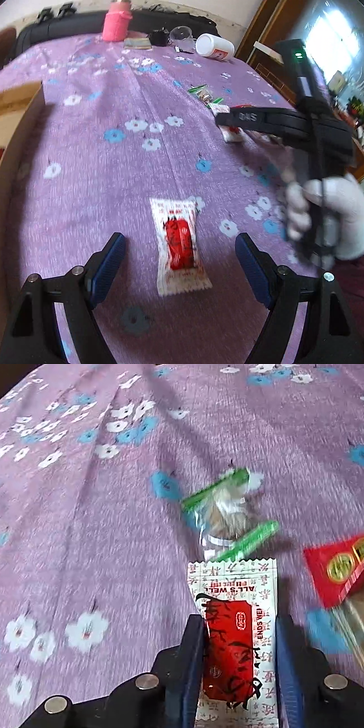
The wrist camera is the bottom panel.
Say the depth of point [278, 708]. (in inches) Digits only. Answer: 4.1
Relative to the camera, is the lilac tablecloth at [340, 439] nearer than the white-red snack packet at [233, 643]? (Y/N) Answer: N
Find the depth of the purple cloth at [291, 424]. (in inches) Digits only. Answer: 8.1
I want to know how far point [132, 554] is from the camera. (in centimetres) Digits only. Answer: 17.1
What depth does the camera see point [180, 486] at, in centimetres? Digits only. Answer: 18.6
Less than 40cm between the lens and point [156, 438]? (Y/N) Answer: Y
